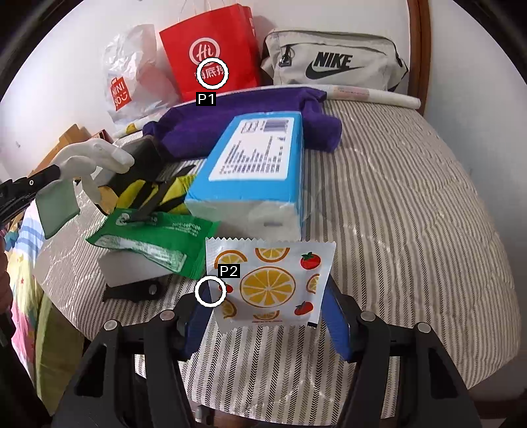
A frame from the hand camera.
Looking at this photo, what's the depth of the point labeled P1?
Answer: Roughly 16.2 inches from the viewpoint.
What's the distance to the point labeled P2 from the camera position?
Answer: I'd estimate 4.3 inches.
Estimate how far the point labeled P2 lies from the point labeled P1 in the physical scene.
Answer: That's roughly 21.4 inches.
